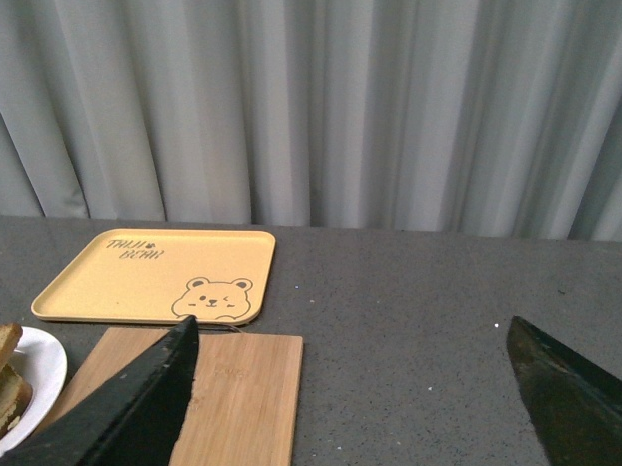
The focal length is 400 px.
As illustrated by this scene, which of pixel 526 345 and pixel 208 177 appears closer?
pixel 526 345

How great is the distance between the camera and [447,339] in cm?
47.6

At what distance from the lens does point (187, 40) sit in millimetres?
569

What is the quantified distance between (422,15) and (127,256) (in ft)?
1.91

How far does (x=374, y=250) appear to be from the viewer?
0.66 metres

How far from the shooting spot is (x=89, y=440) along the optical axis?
6.1 centimetres

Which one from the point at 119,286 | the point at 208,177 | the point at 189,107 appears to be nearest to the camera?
the point at 119,286

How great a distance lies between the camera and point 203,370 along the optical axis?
0.42 meters

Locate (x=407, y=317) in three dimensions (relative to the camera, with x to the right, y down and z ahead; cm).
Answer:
(12.4, 10.9, 51.1)

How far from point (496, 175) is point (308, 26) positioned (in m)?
0.39

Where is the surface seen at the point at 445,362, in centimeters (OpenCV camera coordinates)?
(15.1, 14.6, 44.5)

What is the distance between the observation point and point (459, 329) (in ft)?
1.61

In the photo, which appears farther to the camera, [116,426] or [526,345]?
[526,345]

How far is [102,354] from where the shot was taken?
0.44m

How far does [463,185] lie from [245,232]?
0.39 m

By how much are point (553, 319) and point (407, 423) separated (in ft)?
0.86

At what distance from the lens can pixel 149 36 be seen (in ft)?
1.94

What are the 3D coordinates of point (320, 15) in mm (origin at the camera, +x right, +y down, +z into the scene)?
(13, -323, 591)

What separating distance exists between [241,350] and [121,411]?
15.32 inches

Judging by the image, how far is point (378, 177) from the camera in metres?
0.70

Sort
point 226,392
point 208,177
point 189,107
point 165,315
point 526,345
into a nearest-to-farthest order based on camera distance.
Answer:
point 526,345, point 226,392, point 165,315, point 189,107, point 208,177

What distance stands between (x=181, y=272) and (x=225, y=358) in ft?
0.69
